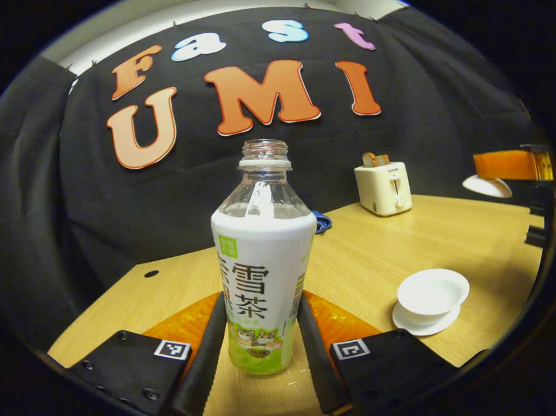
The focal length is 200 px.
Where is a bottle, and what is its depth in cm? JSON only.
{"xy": [261, 220], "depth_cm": 8.7}
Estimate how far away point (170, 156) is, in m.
0.534
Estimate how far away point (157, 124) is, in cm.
51.2
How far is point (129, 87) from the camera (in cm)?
48.6
